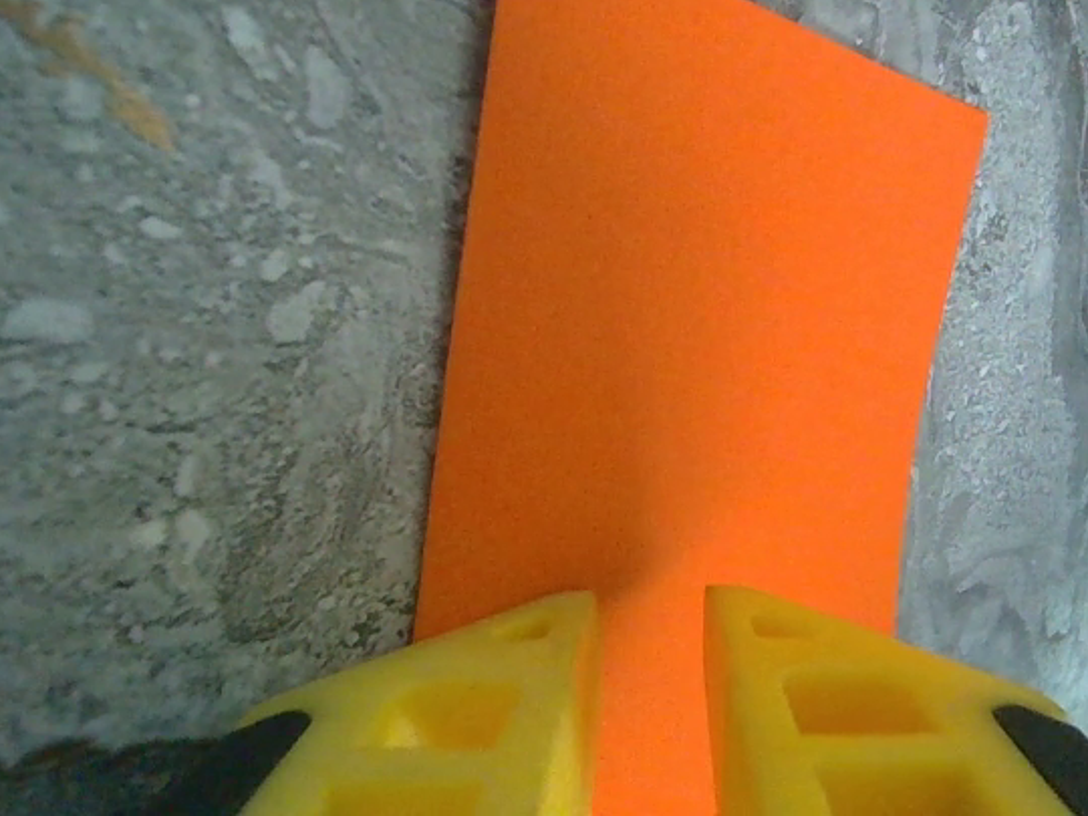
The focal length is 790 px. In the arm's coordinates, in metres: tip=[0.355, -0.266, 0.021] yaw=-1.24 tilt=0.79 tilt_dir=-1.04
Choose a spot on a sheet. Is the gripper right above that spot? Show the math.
Sheet: pixel (706, 313)
Going straight down, the gripper lands at: (622, 615)
Error right in the picture ≈ 0.012 m
Error up in the picture ≈ 0.036 m
Picture right, in the arm's axes = (cos(yaw), sin(yaw)) = (cos(-1.24), sin(-1.24)) = (0.325, -0.946)
Picture up, in the arm's axes = (-sin(yaw), cos(yaw)) = (0.946, 0.325)
Move = error right * picture right + error up * picture up = 0.012 * (0.325, -0.946) + 0.036 * (0.946, 0.325) = (0.038, 0.000) m
New position = tip + move = (0.355, -0.266) + (0.038, 0.000) = (0.393, -0.266) m
Distance to move = sqrt(0.038^2 + 0.000^2) = 0.038 m
Lined up (within 0.02 m)? 0.038 >= 0.02, so no
